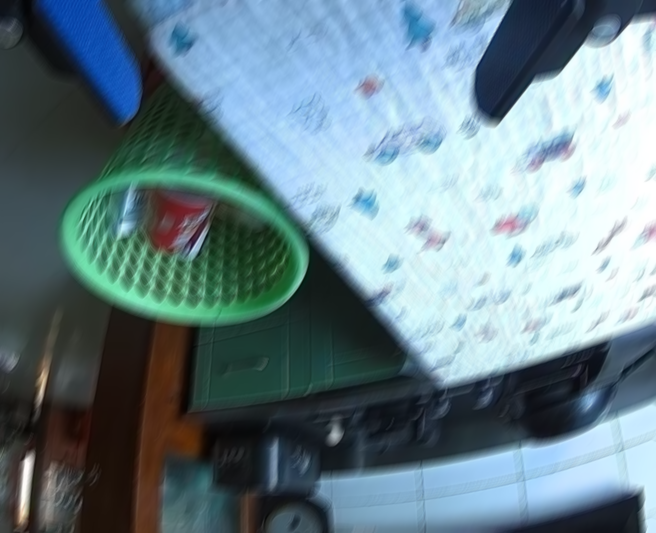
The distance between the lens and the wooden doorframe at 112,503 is 36 in.
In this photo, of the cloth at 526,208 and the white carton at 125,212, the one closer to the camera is the cloth.
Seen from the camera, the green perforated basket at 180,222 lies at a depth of 16 in.
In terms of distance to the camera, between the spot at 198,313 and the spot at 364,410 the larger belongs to the spot at 364,410.
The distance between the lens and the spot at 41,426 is 159 in.
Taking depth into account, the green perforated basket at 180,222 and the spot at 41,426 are 210 in apart.
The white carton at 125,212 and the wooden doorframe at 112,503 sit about 37 in from each other.
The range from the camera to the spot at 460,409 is 42 in.
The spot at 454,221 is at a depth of 14 in.
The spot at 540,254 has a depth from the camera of 17 in.
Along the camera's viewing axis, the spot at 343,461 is 54 in out.
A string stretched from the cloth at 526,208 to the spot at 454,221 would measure 3 in.
